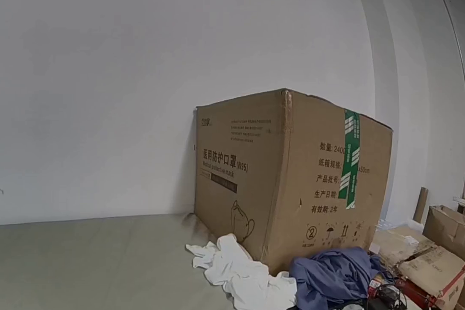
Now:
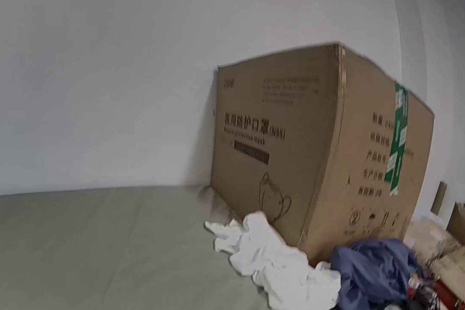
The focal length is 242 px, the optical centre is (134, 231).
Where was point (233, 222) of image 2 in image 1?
[210, 243]
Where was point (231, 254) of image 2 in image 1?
[205, 269]
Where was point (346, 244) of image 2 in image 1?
[305, 255]
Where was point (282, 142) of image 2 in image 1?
[245, 174]
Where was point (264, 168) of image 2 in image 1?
[233, 196]
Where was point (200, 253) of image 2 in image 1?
[182, 270]
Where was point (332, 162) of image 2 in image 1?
[283, 188]
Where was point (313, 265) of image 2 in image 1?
[274, 274]
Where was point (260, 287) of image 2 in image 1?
[228, 293]
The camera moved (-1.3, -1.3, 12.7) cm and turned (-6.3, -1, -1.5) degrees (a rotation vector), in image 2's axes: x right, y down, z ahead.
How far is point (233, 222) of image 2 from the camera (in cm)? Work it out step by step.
Same point in image 1: (210, 243)
Lens distortion: too large to triangulate
Estimated depth ≈ 62.4 cm
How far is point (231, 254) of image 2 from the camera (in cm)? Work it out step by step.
Same point in image 1: (205, 269)
Lens distortion: too large to triangulate
Estimated depth ≈ 52.9 cm
